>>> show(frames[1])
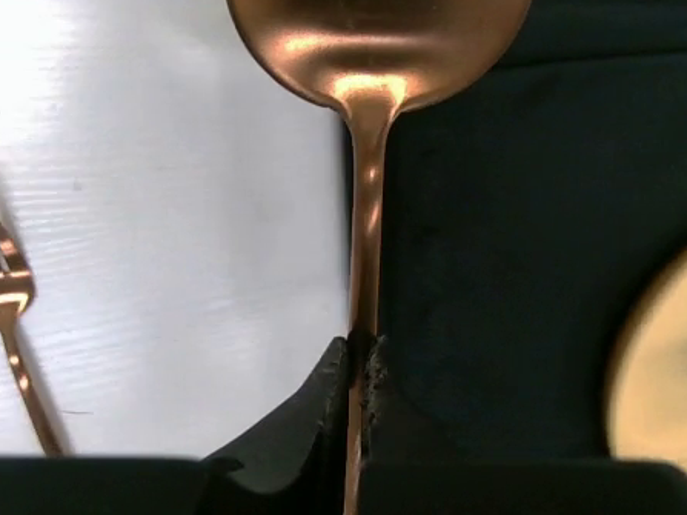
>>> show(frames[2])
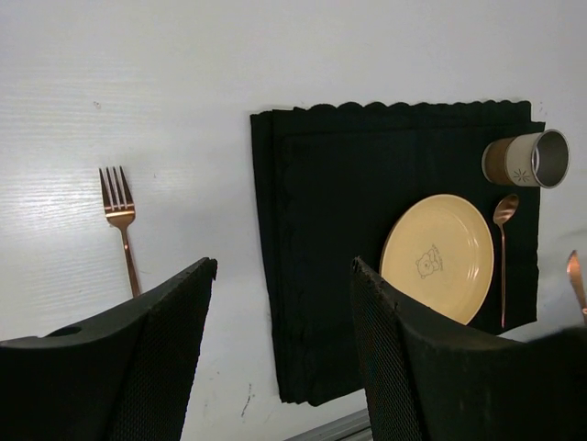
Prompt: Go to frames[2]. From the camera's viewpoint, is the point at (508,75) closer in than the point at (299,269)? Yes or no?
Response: No.

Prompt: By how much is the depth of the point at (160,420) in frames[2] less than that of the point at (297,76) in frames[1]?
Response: 0.040 meters.

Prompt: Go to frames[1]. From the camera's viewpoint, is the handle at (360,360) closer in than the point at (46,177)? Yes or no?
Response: Yes.

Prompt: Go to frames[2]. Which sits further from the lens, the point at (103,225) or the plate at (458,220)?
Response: The plate at (458,220).

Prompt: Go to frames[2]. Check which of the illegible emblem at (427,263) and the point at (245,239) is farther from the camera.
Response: The illegible emblem at (427,263).

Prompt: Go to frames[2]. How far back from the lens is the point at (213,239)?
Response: 0.394 meters.

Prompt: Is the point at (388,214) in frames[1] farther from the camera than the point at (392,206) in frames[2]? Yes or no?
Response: No.

